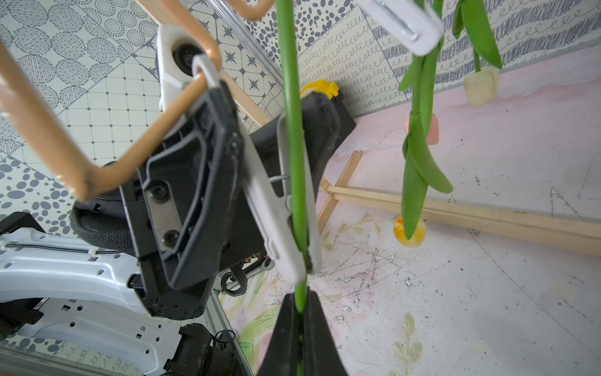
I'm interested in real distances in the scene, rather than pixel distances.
Straight-line distance, the spot at pixel [462, 135] to the spot at pixel [82, 228]: 55.0 centimeters.
From the lens, the spot at pixel [200, 263] is about 8.6 centimeters away.
The z-distance from the camera to the spot at pixel [367, 354] is 29.7 centimeters.
In the depth comparison of the spot at pixel [536, 162] and the spot at pixel [462, 135], the closer one is the spot at pixel [536, 162].
